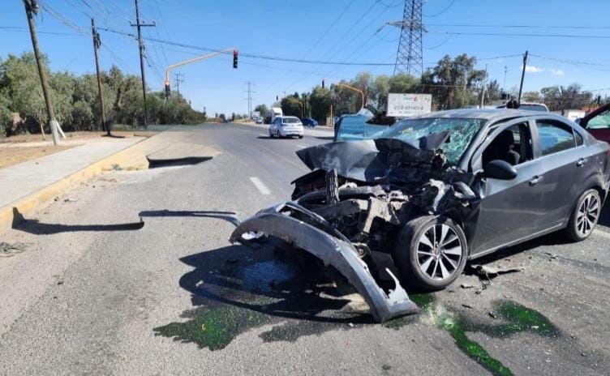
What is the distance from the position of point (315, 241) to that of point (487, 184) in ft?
6.01

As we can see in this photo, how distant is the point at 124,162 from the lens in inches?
595

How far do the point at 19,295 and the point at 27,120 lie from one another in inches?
1544

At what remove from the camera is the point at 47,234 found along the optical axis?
6.04 meters

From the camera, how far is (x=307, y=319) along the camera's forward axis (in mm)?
3408

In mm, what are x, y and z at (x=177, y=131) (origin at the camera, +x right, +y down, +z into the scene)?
(-11809, -5211, 38438)

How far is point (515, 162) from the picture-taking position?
4.54 meters

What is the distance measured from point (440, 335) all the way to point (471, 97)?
6950 cm

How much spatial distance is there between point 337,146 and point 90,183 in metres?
8.22

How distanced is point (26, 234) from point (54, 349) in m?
3.84

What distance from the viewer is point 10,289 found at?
410 centimetres

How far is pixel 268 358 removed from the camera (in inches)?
114

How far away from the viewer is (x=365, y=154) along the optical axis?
187 inches

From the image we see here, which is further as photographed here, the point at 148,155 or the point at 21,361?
the point at 148,155

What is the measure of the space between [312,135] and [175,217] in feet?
89.7

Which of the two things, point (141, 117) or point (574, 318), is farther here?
point (141, 117)

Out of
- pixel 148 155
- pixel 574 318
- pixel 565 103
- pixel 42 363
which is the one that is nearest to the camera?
pixel 42 363

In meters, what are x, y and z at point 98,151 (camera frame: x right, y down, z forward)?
(-8.18, -1.43, 16.48)

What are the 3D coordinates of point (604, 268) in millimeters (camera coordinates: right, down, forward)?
(3224, 868, 4473)

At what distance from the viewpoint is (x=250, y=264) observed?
15.0 feet

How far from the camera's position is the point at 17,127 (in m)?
35.7

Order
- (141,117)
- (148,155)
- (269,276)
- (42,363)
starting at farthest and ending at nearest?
(141,117)
(148,155)
(269,276)
(42,363)

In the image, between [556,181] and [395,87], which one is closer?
[556,181]
